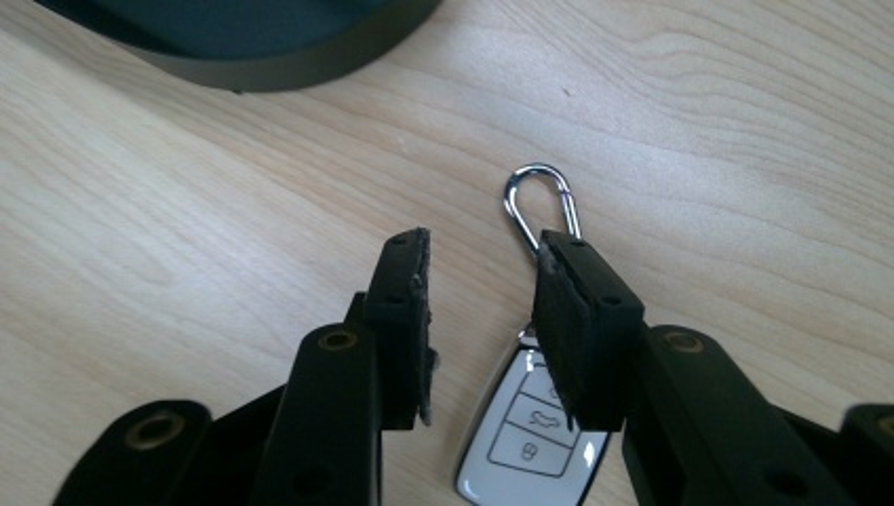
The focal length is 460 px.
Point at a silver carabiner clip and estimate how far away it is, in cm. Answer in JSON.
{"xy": [534, 169], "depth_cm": 15.3}
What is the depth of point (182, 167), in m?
0.154
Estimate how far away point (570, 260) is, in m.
0.090
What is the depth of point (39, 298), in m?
0.155
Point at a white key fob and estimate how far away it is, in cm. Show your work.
Pixel: (530, 464)
Opposite edges: (480, 411), (599, 463)
Size in pixels = sqrt((599 - 480)^2 + (463 - 411)^2) = 130 px
Real size ≈ 3.8 cm
Depth = focal length * real size / size in pixels = 460 * 3.8 / 130 = 13.4 cm
